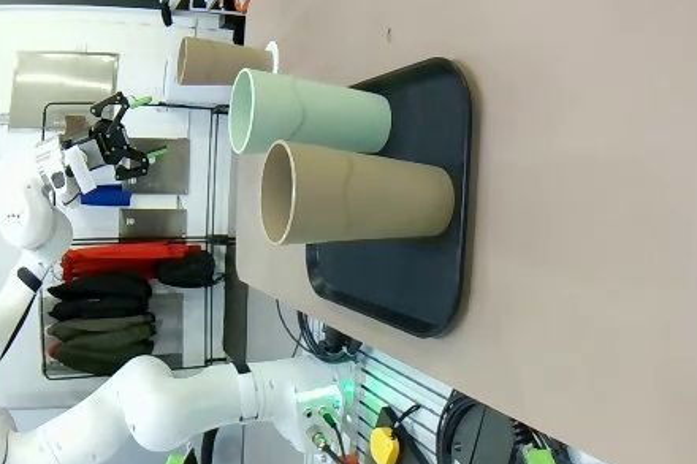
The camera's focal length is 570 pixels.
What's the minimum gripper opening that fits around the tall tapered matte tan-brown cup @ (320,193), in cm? approx. 7.1 centimetres
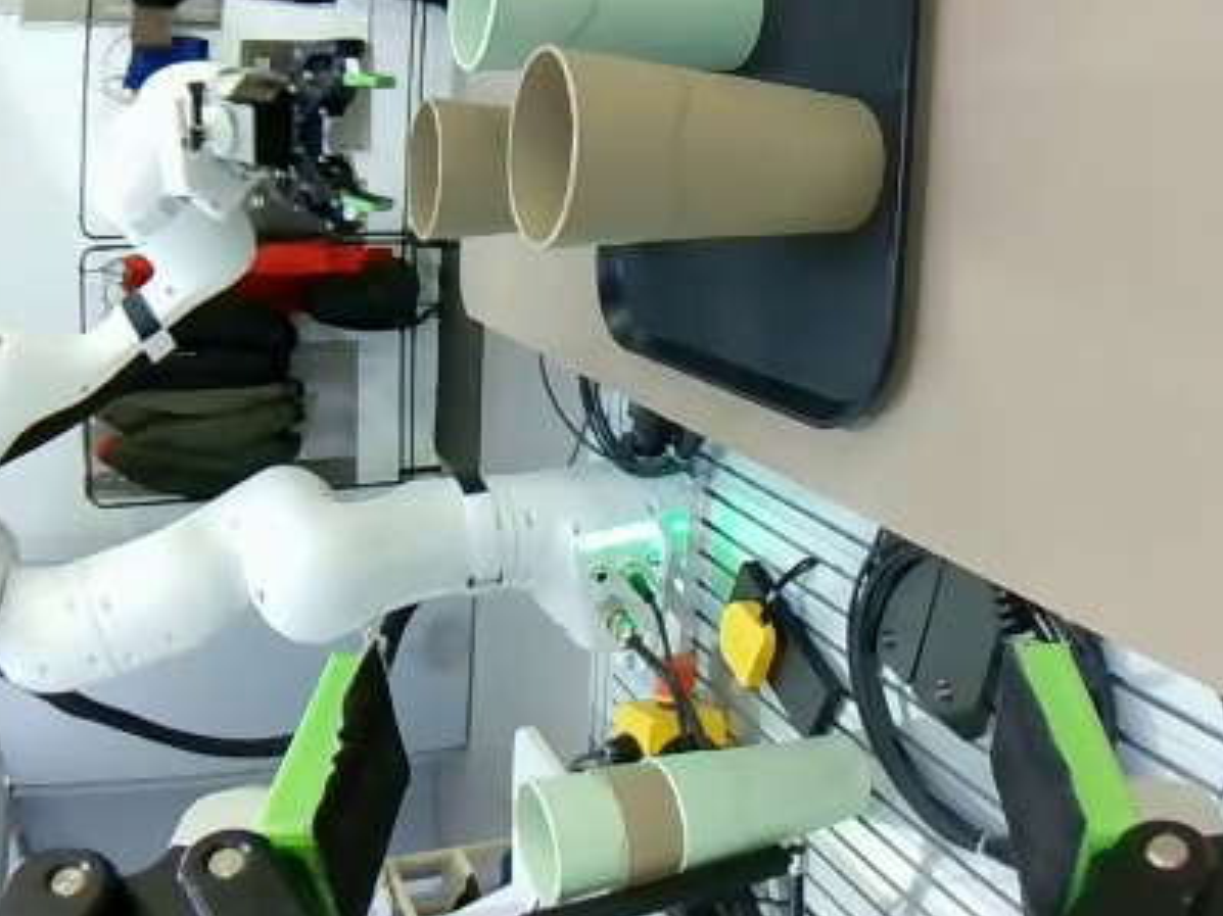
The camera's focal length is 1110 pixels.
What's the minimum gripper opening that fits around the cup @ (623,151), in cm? approx. 7.1 centimetres
